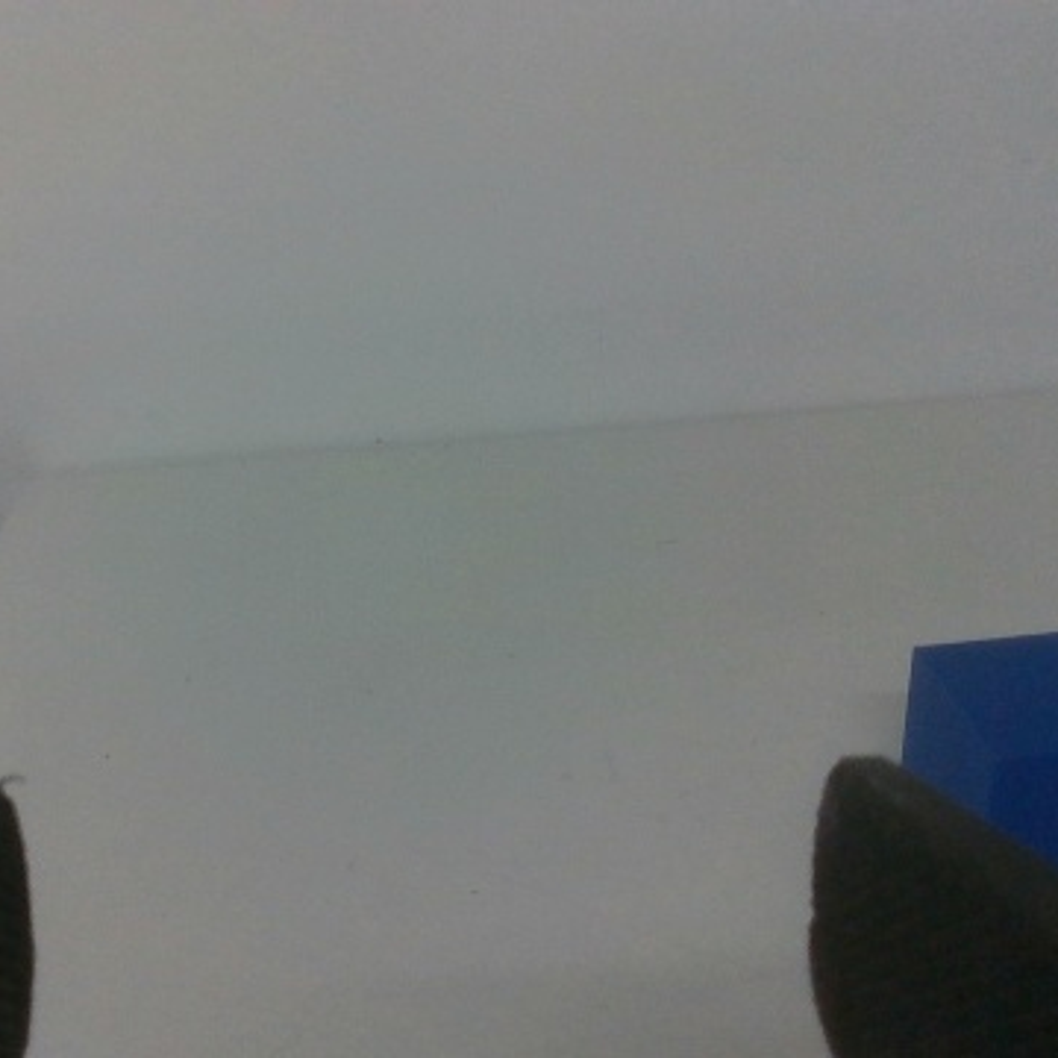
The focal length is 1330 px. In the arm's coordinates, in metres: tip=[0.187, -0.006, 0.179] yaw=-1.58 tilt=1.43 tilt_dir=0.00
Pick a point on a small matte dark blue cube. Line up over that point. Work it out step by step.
Small matte dark blue cube: pixel (1050, 739)
Spot straight below the gripper: below the image
Offset right in the image ≈ 0.150 m
Offset up in the image ≈ 0.164 m
Image right, in the arm's axes = (cos(yaw), sin(yaw)) = (cos(-1.58), sin(-1.58)) = (-0.009, -1.000)
Image up, in the arm's axes = (-sin(yaw), cos(yaw)) = (1.000, -0.009)
Move = offset right × image right + offset up × image up = 0.150 × (-0.009, -1.000) + 0.164 × (1.000, -0.009) = (0.163, -0.151) m
New position = tip + move = (0.187, -0.006) + (0.163, -0.151) = (0.350, -0.157) m
Length of the move = √(0.163² + (-0.151)²) = 0.222 m
Lined up before the move (within 0.02 m)? 0.222 ≥ 0.02, so no
